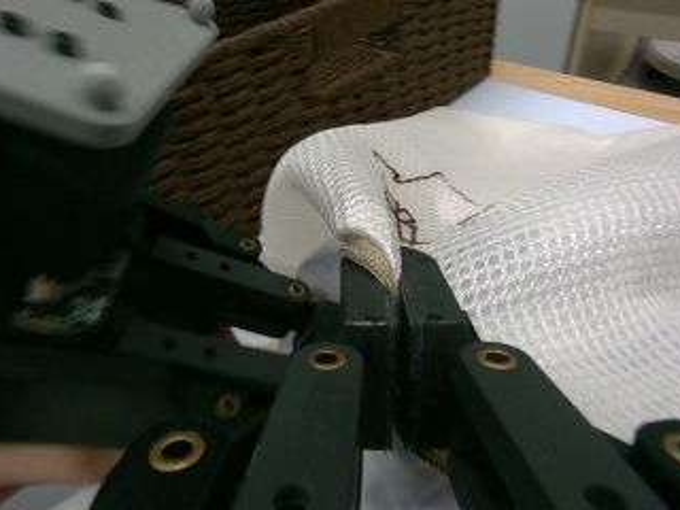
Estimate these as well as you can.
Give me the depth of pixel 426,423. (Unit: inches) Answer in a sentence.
Pixel 426,423 appears at a camera distance of 3.8 inches.

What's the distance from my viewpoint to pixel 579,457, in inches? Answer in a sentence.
The camera is separated from pixel 579,457 by 2.4 inches.

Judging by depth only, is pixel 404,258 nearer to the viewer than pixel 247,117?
yes

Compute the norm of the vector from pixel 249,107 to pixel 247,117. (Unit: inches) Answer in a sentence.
As the crow flies, pixel 249,107 to pixel 247,117 is 0.2 inches.

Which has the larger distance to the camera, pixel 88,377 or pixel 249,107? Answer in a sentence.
Given pixel 88,377 and pixel 249,107, the farther one from the lens is pixel 249,107.

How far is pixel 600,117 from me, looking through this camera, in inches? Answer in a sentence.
In camera coordinates, pixel 600,117 has a depth of 14.5 inches.

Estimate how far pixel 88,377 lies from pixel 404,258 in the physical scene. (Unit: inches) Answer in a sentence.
From pixel 404,258 to pixel 88,377 it is 3.1 inches.

